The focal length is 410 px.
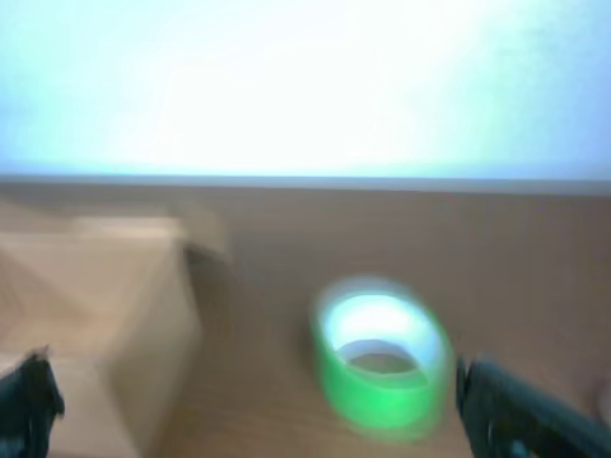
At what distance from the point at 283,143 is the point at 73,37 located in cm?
34.7

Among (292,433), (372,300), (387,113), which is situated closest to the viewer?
(292,433)

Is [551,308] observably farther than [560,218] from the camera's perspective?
No

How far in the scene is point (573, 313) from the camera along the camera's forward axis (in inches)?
14.81

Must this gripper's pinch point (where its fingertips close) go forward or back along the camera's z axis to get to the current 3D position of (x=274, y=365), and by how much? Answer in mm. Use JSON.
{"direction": "forward", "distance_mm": 237}

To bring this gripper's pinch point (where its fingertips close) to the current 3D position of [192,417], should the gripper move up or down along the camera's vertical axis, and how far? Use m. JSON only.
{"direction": "down", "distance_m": 0.103}

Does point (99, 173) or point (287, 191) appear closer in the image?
point (287, 191)

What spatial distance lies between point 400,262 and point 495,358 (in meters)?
0.132

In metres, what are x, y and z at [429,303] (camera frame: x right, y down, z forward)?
(0.111, 0.068, 0.388)

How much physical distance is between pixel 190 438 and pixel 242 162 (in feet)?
1.478

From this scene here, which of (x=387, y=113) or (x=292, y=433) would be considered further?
(x=387, y=113)

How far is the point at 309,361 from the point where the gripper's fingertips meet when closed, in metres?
0.250

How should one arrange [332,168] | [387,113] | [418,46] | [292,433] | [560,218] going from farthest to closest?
[332,168]
[387,113]
[418,46]
[560,218]
[292,433]

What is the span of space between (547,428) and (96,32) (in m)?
0.677

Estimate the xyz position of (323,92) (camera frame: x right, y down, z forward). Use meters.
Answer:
(0.025, -0.191, 0.582)

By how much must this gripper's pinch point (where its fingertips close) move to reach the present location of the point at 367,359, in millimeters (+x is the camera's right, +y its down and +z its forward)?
(59, 69, 242)

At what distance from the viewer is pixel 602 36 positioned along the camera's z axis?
0.521 meters

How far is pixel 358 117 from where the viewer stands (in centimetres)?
59.7

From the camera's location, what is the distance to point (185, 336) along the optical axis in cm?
35.3

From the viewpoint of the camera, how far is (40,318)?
0.373 meters

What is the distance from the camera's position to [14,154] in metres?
0.690

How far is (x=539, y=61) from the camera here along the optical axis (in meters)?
0.540

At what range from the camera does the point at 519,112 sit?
0.575m

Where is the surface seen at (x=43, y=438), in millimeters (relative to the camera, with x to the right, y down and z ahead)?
(-56, 45, 82)

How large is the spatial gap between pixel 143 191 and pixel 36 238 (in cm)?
26.9

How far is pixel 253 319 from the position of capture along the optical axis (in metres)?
0.374

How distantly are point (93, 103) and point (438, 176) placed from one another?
54.5 cm
